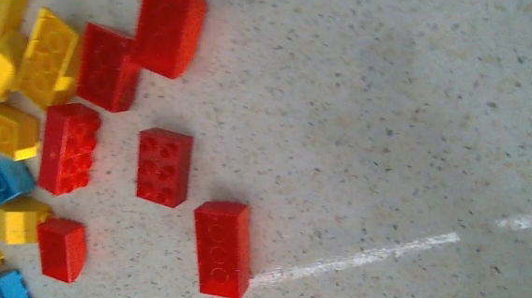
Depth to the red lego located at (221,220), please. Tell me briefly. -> The range from the camera to the red lego located at (221,220) is 24 cm.
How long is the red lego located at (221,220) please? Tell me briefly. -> Measured end to end, the red lego located at (221,220) is approximately 7 cm.
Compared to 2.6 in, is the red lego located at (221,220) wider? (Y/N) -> N.
